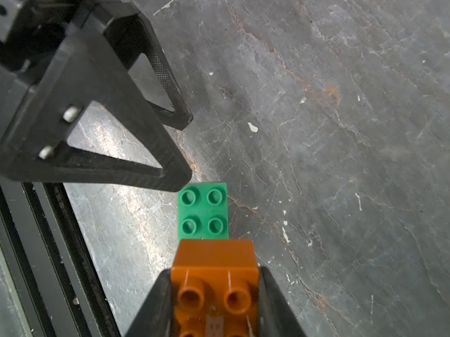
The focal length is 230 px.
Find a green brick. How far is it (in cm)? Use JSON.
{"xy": [202, 197], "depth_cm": 14.3}
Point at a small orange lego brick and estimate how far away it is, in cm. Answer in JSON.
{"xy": [214, 268], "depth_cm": 8.3}
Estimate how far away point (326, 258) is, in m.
0.212
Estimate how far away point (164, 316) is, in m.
0.072
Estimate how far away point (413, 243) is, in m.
0.211
